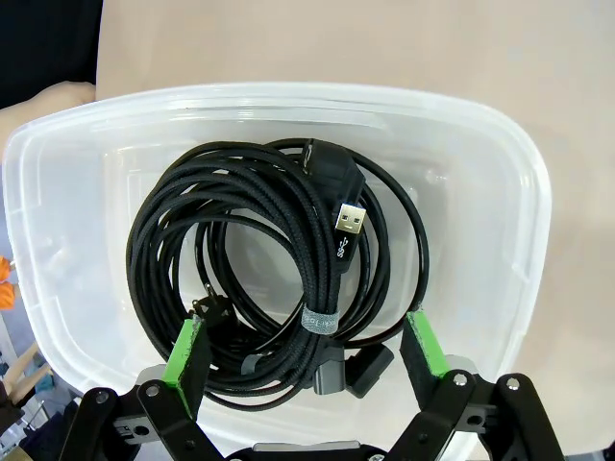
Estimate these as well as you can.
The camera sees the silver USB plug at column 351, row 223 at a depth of 18 cm.
